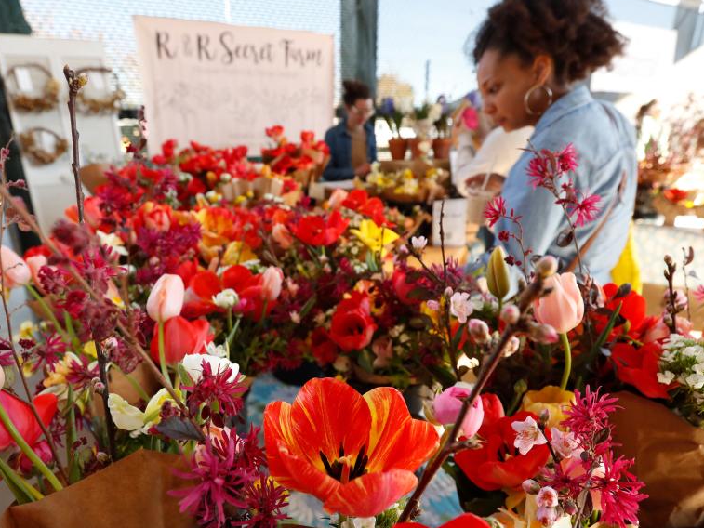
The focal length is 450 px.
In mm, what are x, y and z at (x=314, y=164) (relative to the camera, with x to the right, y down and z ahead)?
(-165, -432, 1951)

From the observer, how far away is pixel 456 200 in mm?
1631

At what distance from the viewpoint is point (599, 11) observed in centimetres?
106

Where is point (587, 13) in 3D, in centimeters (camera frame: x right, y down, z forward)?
(51, -55, 103)

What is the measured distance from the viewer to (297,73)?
2634 mm

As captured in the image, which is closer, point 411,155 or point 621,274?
point 621,274

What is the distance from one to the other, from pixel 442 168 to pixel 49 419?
201 cm

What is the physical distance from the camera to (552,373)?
1.50 feet

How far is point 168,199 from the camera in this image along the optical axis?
1264 millimetres

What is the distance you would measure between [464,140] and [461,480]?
66.8 inches

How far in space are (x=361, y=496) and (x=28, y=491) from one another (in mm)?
222

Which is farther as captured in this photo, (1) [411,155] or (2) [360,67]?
(2) [360,67]

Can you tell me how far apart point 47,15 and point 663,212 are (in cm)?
315

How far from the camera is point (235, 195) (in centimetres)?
145

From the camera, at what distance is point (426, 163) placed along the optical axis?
6.61ft

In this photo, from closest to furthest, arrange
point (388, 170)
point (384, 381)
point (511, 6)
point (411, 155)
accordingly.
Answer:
point (384, 381) < point (511, 6) < point (388, 170) < point (411, 155)

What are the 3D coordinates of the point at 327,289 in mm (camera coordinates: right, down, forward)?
(-39, 40, 710)

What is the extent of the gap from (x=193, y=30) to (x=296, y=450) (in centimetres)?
247

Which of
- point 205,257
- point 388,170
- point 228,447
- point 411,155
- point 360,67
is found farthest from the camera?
point 360,67

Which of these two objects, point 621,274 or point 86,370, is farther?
point 621,274

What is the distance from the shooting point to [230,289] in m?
0.57

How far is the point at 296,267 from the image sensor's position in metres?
0.82

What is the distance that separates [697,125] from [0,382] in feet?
10.2
